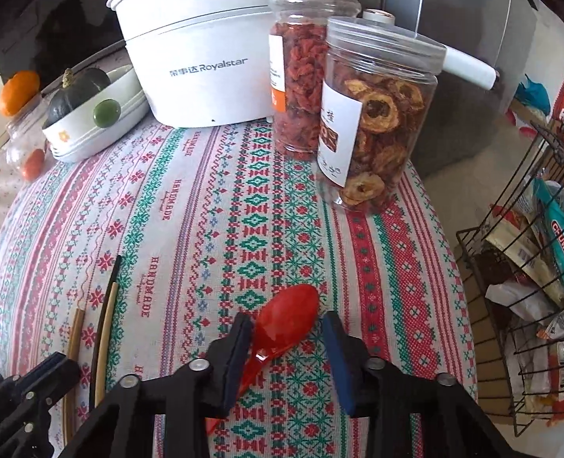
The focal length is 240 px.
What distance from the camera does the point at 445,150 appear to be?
1.739ft

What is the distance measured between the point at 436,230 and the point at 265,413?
0.159 metres

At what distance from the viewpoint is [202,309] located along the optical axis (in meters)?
0.124

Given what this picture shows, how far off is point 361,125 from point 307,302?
0.300 ft

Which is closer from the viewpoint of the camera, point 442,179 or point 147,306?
point 147,306

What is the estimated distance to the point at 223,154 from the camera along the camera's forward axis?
196mm

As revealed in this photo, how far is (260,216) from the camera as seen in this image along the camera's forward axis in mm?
158

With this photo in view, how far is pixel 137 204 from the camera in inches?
6.76

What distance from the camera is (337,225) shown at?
15.3 centimetres

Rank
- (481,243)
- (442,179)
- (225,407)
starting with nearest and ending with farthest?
(225,407), (481,243), (442,179)

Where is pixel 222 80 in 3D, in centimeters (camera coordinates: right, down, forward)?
(-4.8, -12.1, 16.5)

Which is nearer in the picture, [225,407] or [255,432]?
[225,407]

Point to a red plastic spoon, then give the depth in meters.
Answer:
(287,323), 0.109 meters

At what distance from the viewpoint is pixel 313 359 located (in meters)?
0.107

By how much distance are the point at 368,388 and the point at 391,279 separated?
8.0cm

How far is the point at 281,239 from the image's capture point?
148mm

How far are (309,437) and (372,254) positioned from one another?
0.109 metres

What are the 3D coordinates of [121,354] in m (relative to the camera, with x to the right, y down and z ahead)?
(-0.098, 0.071, 0.107)
